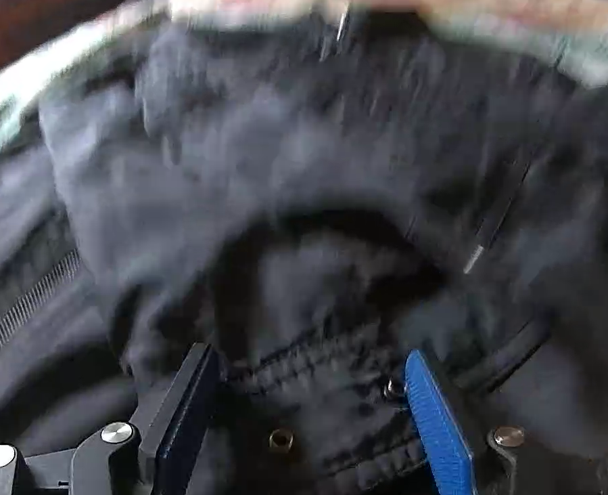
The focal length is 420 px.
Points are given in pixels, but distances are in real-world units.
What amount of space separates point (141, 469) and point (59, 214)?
19.5 centimetres

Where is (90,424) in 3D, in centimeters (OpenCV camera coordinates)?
(-7.4, 6.1, 12.1)

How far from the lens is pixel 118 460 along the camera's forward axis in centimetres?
6.7

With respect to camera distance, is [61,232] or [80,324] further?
[61,232]

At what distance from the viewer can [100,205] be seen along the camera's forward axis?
0.608 ft

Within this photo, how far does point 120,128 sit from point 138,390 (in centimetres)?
23.2

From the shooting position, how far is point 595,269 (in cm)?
14.6

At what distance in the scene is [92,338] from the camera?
143 millimetres

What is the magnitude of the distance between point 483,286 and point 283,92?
250mm

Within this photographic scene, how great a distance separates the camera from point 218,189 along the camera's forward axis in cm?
18.8

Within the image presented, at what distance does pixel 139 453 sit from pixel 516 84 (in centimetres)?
36.9

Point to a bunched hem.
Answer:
[323, 407]

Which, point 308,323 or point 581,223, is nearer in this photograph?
point 308,323

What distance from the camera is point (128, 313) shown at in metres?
0.14

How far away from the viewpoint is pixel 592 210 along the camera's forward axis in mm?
174

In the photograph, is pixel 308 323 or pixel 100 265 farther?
pixel 100 265

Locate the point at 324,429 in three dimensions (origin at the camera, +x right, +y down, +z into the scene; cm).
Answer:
(0.6, 5.3, 11.3)

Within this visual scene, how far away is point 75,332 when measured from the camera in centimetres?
14.8
